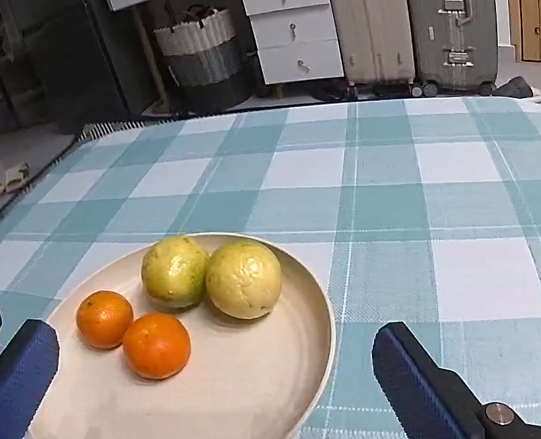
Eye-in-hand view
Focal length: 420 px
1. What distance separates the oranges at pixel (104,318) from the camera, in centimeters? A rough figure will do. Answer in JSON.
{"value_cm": 24}
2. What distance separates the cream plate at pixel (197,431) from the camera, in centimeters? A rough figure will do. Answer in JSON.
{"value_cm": 20}
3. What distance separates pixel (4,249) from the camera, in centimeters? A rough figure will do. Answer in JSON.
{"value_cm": 40}
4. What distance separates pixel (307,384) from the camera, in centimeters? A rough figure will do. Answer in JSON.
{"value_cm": 21}
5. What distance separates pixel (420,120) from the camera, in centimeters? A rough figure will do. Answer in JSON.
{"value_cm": 44}
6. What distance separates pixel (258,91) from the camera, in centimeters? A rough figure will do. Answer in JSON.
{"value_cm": 186}
